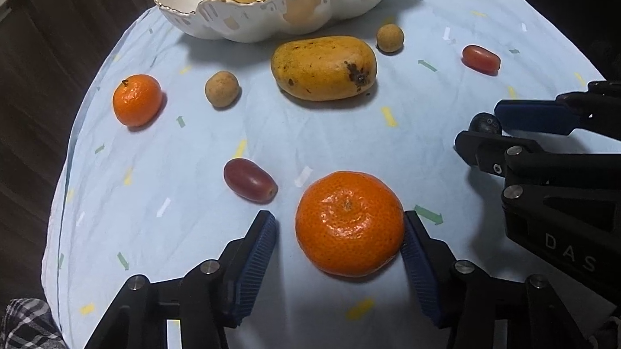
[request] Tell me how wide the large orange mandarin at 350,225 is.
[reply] approx. 4.3 cm
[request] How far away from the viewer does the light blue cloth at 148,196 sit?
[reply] approx. 14.4 cm
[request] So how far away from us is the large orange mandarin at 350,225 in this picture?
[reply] approx. 9.4 cm
